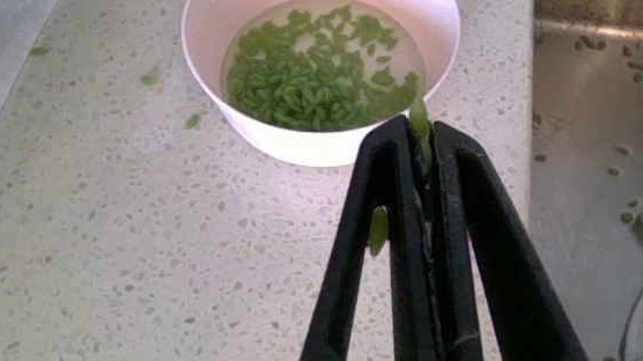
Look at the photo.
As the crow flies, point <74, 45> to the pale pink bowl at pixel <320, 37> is 12.5cm.
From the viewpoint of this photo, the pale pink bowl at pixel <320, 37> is 35.7cm away.
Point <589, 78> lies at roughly 62.0cm from the camera.
